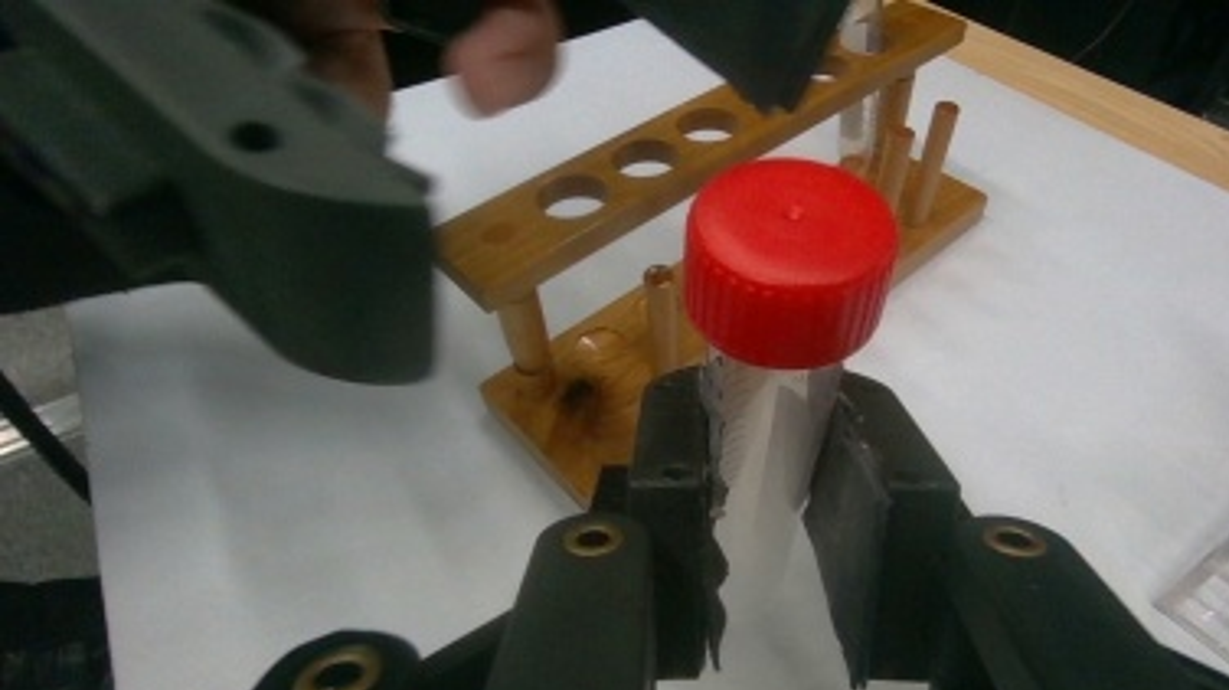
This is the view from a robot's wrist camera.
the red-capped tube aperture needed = 1.7 cm
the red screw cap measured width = 1.7 cm
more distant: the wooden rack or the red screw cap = the wooden rack
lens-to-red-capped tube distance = 5.7 cm
